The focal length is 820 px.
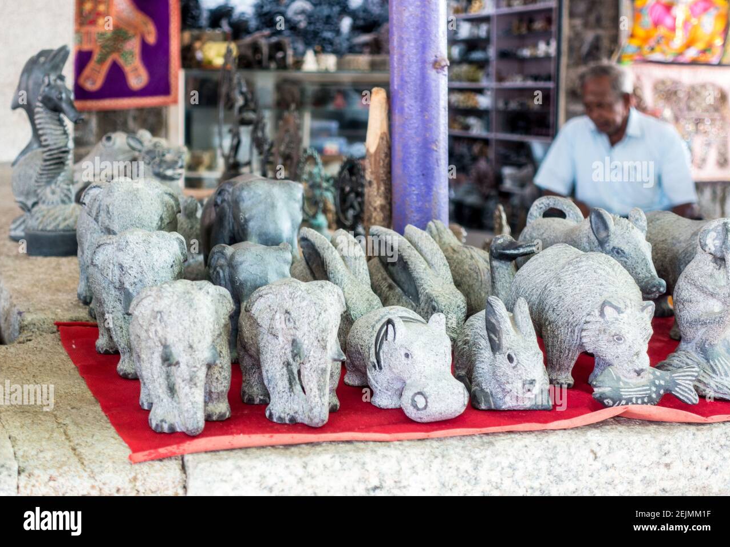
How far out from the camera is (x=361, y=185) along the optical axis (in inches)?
144

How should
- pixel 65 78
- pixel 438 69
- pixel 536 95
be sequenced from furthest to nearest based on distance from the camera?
pixel 536 95
pixel 65 78
pixel 438 69

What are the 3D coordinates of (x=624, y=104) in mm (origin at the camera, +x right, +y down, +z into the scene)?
(1339, -871, 4215)

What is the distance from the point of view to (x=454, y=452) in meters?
1.66

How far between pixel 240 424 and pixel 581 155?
312 centimetres

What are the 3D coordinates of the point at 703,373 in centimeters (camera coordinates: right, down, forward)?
(80, 24, 193)

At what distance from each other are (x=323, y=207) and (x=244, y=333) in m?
2.59

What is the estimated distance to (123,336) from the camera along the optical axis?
1.99m

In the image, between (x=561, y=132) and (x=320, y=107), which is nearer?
(x=561, y=132)

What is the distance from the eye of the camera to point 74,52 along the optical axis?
5.17 meters

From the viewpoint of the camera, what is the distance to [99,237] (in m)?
2.17

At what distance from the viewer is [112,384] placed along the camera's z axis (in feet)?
6.52

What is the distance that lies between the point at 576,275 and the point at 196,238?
1316mm

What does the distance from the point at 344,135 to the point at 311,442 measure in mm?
4471

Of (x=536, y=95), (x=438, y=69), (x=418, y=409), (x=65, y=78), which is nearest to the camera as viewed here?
(x=418, y=409)

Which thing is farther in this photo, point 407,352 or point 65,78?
point 65,78

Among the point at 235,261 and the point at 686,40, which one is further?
the point at 686,40

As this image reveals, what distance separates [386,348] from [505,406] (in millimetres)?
300

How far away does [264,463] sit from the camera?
5.19ft

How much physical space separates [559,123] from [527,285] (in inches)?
174

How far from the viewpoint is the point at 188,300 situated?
163 centimetres

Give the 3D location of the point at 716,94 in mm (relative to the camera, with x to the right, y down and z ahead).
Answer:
(2487, -1270, 5791)

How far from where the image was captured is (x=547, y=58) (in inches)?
306
